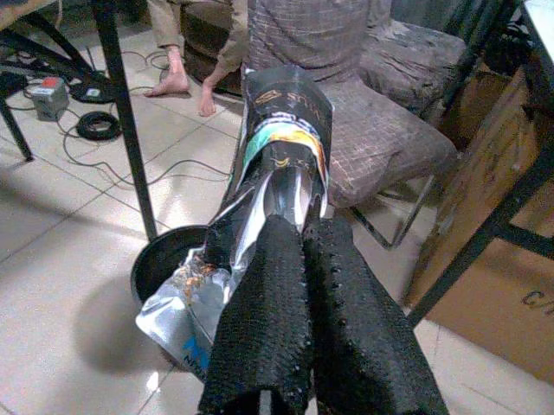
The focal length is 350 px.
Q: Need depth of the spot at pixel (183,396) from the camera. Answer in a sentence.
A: The estimated depth of the spot at pixel (183,396) from the camera is 736 mm.
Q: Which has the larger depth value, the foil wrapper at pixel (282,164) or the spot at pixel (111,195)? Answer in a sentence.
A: Between the foil wrapper at pixel (282,164) and the spot at pixel (111,195), the one lying at greater depth is the spot at pixel (111,195).
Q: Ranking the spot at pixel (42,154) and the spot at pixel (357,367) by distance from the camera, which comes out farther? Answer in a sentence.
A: Between the spot at pixel (42,154) and the spot at pixel (357,367), the more distant from the lens is the spot at pixel (42,154).
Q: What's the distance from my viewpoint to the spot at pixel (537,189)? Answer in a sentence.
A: The z-distance from the camera to the spot at pixel (537,189) is 478 mm.
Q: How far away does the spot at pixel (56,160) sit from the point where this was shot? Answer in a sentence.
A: From where the picture was taken, the spot at pixel (56,160) is about 1174 mm away.
